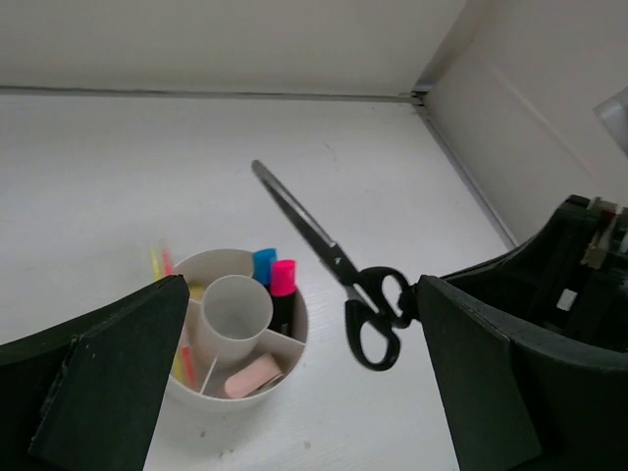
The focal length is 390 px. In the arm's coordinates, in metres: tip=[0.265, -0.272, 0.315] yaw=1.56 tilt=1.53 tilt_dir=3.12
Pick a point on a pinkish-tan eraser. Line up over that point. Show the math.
Pinkish-tan eraser: at (265, 370)
Spot straight below the gripper: (210, 430)
Gap right in the picture ≈ 0.038 m
Gap up in the picture ≈ 0.043 m
Picture right, in the arm's axes = (cos(yaw), sin(yaw)) = (cos(1.56), sin(1.56)) = (0.011, 1.000)
Picture up, in the arm's axes = (-sin(yaw), cos(yaw)) = (-1.000, 0.011)
Move = gap right × picture right + gap up × picture up = 0.038 × (0.011, 1.000) + 0.043 × (-1.000, 0.011) = (-0.043, 0.038) m
New position = tip + move = (0.265, -0.272) + (-0.043, 0.038) = (0.222, -0.234) m
Distance to move = √((-0.043)² + 0.038²) = 0.057 m
Already lined up (within 0.02 m)? 0.057 ≥ 0.02, so no
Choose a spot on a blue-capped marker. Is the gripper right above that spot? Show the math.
Blue-capped marker: at (265, 257)
Spot straight below the gripper: (210, 430)
Gap right in the picture ≈ 0.019 m
Gap up in the picture ≈ 0.135 m
Picture right, in the arm's axes = (cos(yaw), sin(yaw)) = (cos(1.56), sin(1.56)) = (0.011, 1.000)
Picture up, in the arm's axes = (-sin(yaw), cos(yaw)) = (-1.000, 0.011)
Move = gap right × picture right + gap up × picture up = 0.019 × (0.011, 1.000) + 0.135 × (-1.000, 0.011) = (-0.135, 0.020) m
New position = tip + move = (0.265, -0.272) + (-0.135, 0.020) = (0.130, -0.252) m
Distance to move = √((-0.135)² + 0.020²) = 0.136 m
Lined up (within 0.02 m)? 0.136 ≥ 0.02, so no
